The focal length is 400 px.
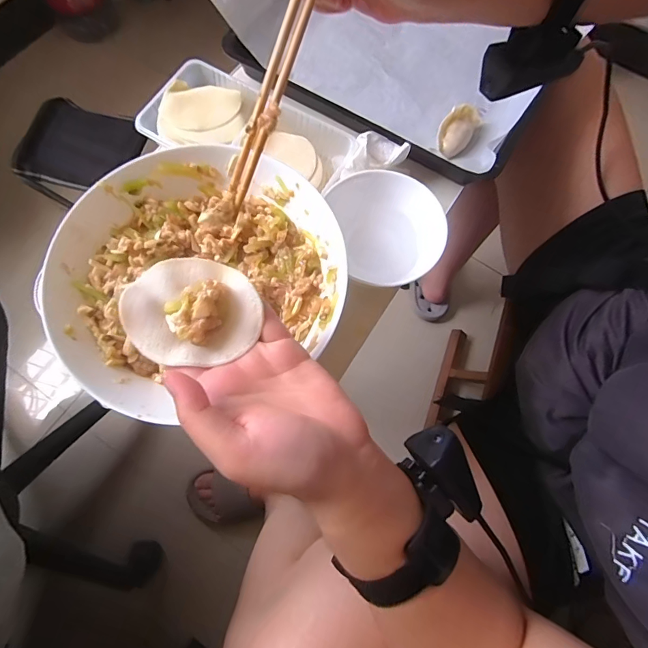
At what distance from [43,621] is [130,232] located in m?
0.663

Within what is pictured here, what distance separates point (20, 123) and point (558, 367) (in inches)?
51.10

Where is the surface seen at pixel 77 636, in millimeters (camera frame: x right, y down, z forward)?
(-380, 482, 621)

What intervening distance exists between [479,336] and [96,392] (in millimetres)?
801

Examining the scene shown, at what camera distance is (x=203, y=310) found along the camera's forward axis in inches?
9.16

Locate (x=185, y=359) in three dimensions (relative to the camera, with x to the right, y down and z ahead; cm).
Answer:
(-7.8, 2.0, 22.6)

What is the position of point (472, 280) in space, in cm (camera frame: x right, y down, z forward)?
(36.2, -10.6, 98.4)

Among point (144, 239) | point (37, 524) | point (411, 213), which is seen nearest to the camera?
point (144, 239)

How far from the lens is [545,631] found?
0.271 m

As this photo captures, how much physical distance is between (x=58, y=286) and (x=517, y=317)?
21.91 inches

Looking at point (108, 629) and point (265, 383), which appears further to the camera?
point (108, 629)

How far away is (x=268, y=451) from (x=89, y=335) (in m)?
0.198

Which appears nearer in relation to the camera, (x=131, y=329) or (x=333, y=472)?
(x=333, y=472)

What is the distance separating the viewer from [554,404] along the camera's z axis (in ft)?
1.276

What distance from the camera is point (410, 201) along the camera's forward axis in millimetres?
368

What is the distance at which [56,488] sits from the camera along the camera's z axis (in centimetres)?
80.9

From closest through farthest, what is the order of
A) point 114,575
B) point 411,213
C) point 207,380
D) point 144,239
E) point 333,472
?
point 333,472
point 207,380
point 144,239
point 411,213
point 114,575

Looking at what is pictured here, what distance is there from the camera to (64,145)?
29.66 inches

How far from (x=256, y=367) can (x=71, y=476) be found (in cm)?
82.6

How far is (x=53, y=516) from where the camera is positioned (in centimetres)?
77.5

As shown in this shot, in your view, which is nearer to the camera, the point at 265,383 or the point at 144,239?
the point at 265,383

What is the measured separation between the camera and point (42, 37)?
1.093 metres

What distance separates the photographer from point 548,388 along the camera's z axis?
1.299 feet
